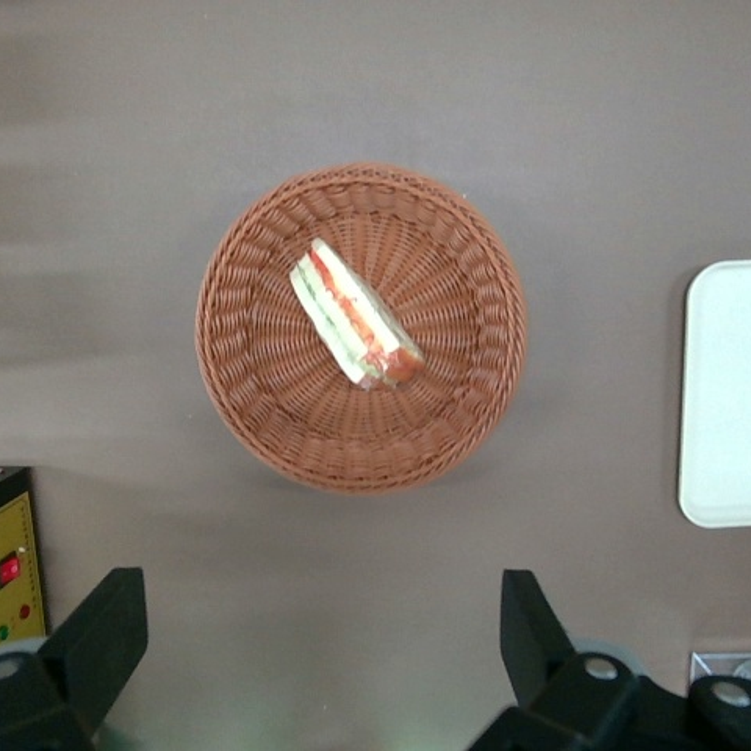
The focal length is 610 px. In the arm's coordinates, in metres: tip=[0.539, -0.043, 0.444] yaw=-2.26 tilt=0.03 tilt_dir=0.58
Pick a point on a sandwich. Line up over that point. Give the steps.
Sandwich: pixel (355, 313)
Where the gripper would land: (370, 366)
Error right in the image ~ -0.008 m
Error up in the image ~ 0.055 m
Image right, in the arm's axes = (cos(yaw), sin(yaw)) = (cos(-2.26), sin(-2.26)) = (-0.636, -0.772)
Image up, in the arm's axes = (-sin(yaw), cos(yaw)) = (0.772, -0.636)
Move = error right * image right + error up * image up = -0.008 * (-0.636, -0.772) + 0.055 * (0.772, -0.636) = (0.048, -0.029) m
New position = tip + move = (0.539, -0.043) + (0.048, -0.029) = (0.587, -0.072) m
Length of the move = sqrt(0.048**2 + (-0.029)**2) = 0.056 m
Lined up before the move (within 0.02 m)? 0.056 >= 0.02, so no
